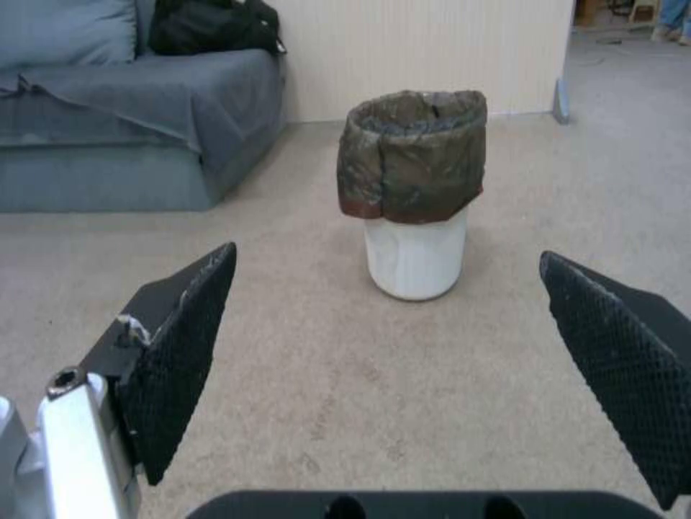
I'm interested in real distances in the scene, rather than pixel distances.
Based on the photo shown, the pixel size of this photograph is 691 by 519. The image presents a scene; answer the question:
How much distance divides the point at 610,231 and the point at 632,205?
0.150 meters

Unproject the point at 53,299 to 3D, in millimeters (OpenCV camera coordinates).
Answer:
(-650, 56, 778)

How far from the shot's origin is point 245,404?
20.77 inches

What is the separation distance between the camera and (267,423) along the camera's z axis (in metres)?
0.498

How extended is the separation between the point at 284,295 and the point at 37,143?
0.925 m

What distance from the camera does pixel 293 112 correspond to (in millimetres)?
1676

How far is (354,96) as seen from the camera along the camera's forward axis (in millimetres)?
1602

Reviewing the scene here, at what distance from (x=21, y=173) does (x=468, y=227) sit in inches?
53.92

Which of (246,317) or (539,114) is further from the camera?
(539,114)

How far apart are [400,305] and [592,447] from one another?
0.327 meters

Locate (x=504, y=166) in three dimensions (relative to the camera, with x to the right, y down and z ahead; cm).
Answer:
(50.6, -23.6, 111.8)

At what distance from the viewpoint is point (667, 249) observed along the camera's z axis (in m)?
0.724

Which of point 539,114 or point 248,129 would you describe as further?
point 539,114

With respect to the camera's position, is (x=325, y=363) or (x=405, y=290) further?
(x=405, y=290)

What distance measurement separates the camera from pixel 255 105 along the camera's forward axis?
47.78 inches

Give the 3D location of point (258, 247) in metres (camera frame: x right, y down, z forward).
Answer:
(-0.216, -0.033, 0.877)

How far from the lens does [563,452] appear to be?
0.431 m

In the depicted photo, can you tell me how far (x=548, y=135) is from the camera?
128.7cm

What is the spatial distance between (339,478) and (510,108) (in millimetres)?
1478

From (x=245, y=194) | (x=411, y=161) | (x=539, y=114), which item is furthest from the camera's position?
(x=539, y=114)

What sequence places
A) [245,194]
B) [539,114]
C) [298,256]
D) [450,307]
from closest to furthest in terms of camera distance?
[450,307] < [298,256] < [245,194] < [539,114]

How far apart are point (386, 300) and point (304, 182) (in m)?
0.589

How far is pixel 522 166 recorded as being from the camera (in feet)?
3.596
